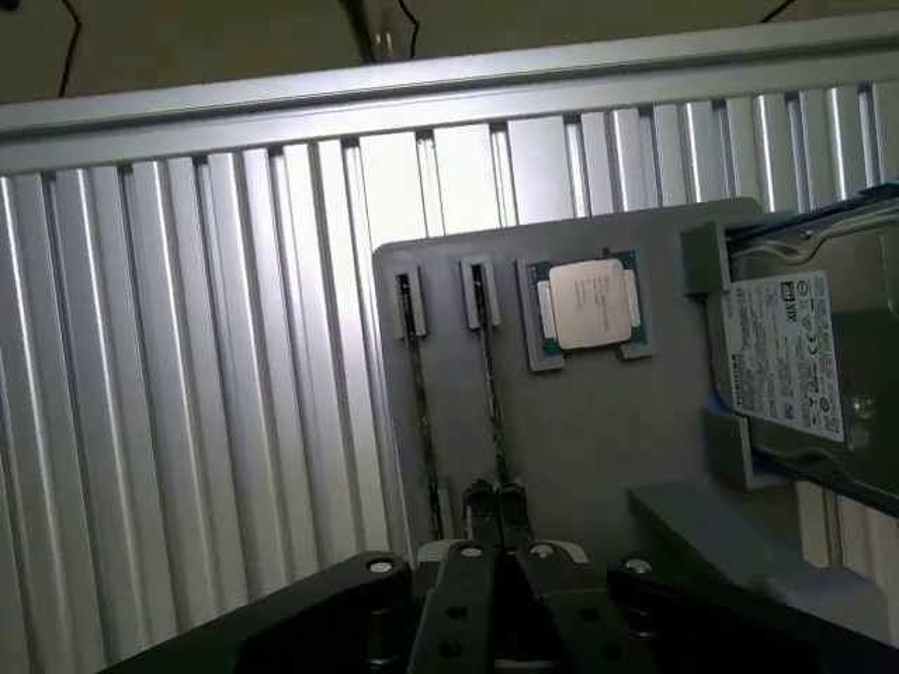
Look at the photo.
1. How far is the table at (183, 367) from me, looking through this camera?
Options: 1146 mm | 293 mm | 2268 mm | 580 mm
293 mm
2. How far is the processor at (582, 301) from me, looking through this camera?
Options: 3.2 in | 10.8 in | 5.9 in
10.8 in
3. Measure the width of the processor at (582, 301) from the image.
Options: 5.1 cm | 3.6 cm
5.1 cm
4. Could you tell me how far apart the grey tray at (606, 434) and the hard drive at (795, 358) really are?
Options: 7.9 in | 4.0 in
4.0 in
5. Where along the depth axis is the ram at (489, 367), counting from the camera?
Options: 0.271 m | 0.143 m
0.271 m
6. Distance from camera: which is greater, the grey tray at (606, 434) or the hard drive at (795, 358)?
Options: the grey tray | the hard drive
the grey tray
